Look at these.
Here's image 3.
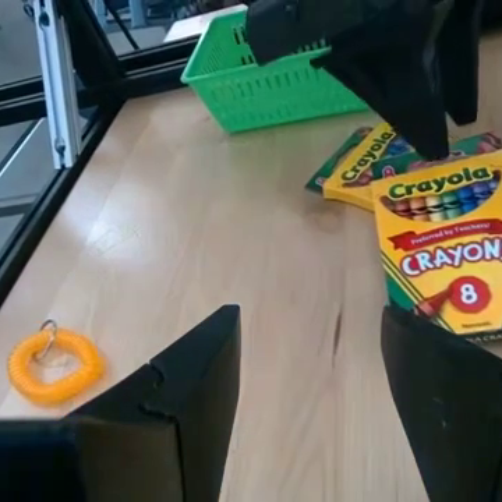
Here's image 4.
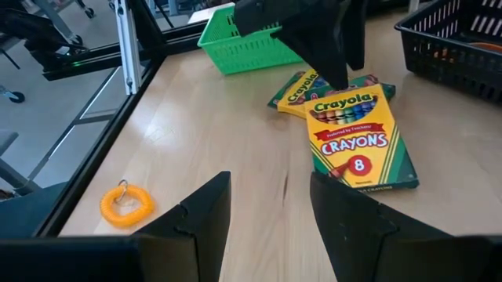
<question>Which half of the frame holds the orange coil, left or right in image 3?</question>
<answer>left</answer>
